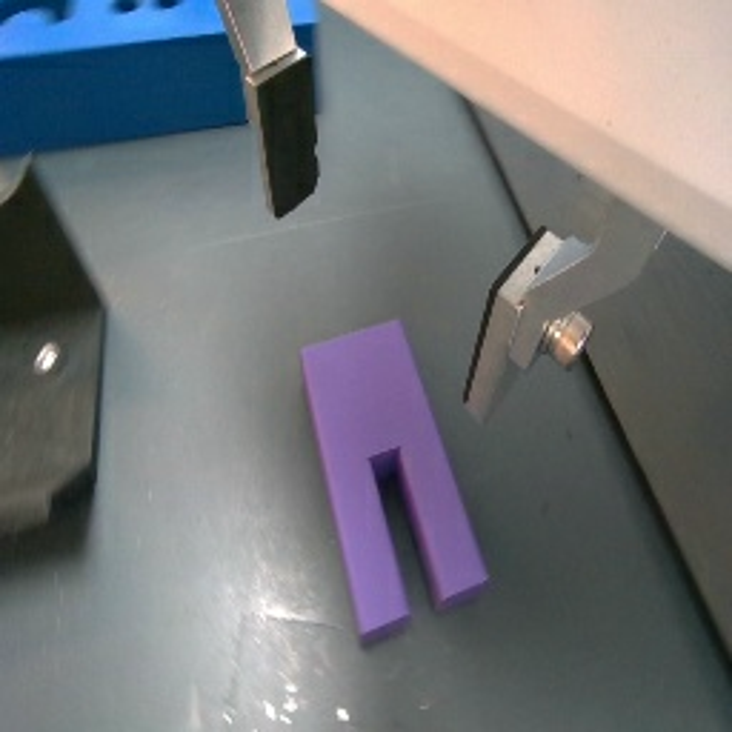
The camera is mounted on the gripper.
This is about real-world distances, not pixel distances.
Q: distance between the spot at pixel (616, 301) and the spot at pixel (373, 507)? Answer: Around 0.148 m
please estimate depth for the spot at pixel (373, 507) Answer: Around 0.182 m
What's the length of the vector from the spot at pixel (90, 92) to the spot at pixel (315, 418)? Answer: Around 0.231 m
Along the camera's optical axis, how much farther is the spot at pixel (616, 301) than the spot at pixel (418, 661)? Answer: Around 0.048 m
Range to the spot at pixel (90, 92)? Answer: Around 0.284 m
